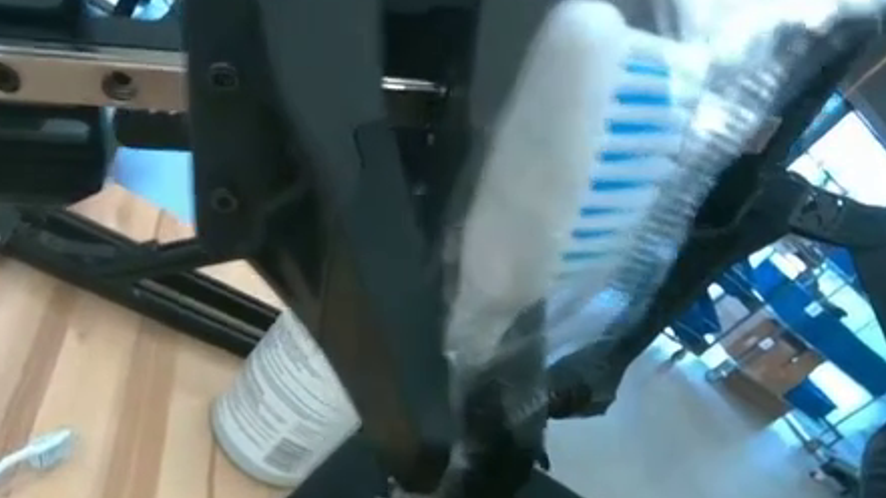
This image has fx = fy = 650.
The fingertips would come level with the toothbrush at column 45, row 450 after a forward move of 26.1 cm.
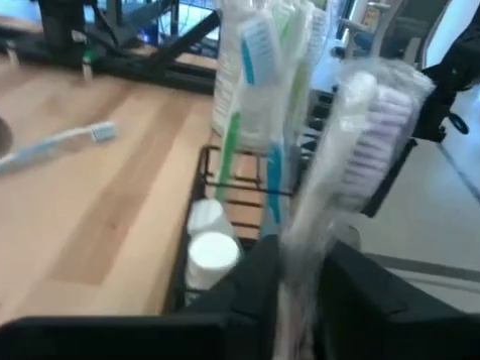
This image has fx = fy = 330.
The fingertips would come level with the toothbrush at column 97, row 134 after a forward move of 26.4 cm.
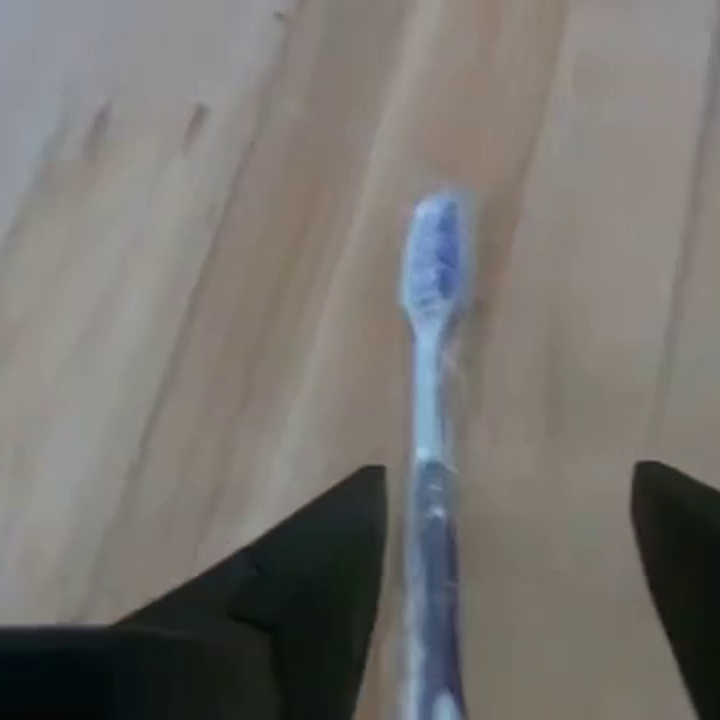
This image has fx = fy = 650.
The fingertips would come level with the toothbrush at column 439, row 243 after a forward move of 7.0 cm.
